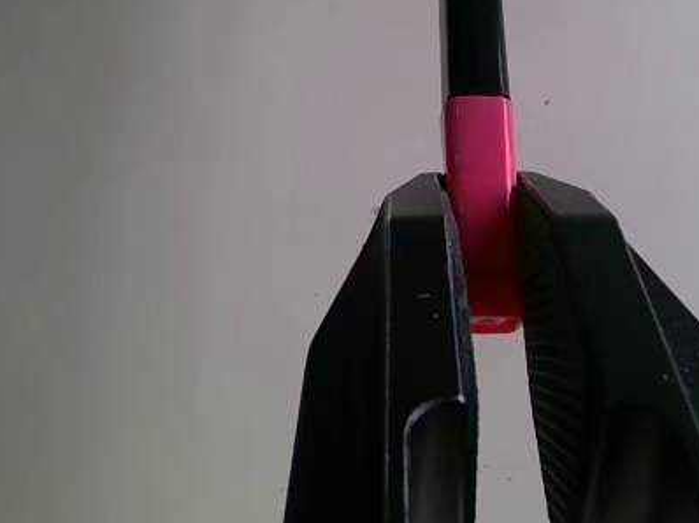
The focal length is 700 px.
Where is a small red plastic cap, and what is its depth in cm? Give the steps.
Pixel: (480, 143)
Endpoints: (478, 96), (486, 333)
Span in pixels = √((486 - 478)² + (333 - 96)²) = 237 px
True span ≈ 3.4 cm
Distance from the camera = focal length · true span / span in pixels = 700 · 3.4 / 237 = 10.0 cm
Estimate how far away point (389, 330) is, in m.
0.065
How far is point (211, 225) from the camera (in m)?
0.176
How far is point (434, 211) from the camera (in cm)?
8.1
